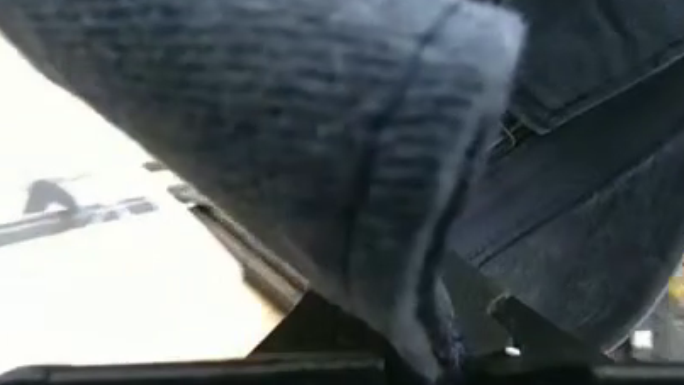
What's the additional depth of the spot at pixel (39, 273) compared with the spot at pixel (637, 160)? 442 millimetres.
Give the 3D distance separating the spot at pixel (121, 209) and the spot at pixel (645, 214). 715 millimetres.
Compare the depth of the spot at pixel (85, 355) and the spot at pixel (645, 214). Which is farther? The spot at pixel (85, 355).
Tell me how far it is between the spot at pixel (85, 355) and the spot at pixel (637, 160). 530 millimetres.
How far is the spot at pixel (39, 273) located from the spot at pixel (652, 206)? 606 millimetres.
camera to the spot at pixel (652, 206) distance pls 154 millimetres.
Which of these is closer to the viewer: the spot at pixel (633, 228) or the spot at pixel (121, 209)? The spot at pixel (633, 228).
